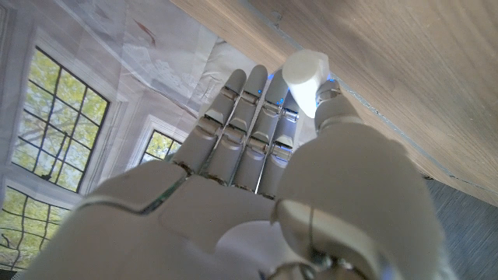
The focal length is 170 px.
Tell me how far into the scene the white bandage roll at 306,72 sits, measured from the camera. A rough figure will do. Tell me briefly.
The white bandage roll at 306,72 has a depth from the camera of 10 centimeters.

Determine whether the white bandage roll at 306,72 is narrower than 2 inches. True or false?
True

